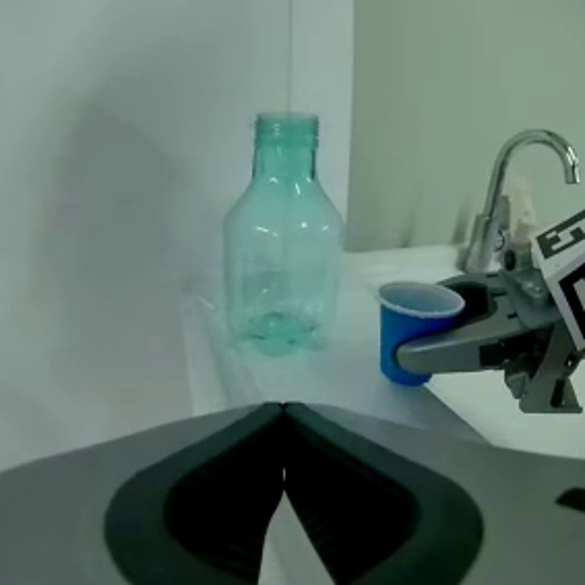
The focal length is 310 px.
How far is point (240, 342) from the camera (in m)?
0.32
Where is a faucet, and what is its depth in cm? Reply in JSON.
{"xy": [493, 222], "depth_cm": 47.6}
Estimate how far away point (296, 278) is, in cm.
30.0
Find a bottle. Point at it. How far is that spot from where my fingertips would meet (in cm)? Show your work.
Where the fingertips would meet: pixel (299, 397), depth ≈ 11.0 cm
Bottle: pixel (286, 230), depth ≈ 29.0 cm
Ahead = object depth - fingertip depth = 29.0 - 11.0 = 18.0 cm
Right of the fingertips ≈ 0.0 cm
Down from the fingertips ≈ -7.5 cm
Distance = √(ahead² + right² + down²) = √(18.0² + 0.0² + (-7.5)²) = 19.5 cm
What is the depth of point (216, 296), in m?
0.40
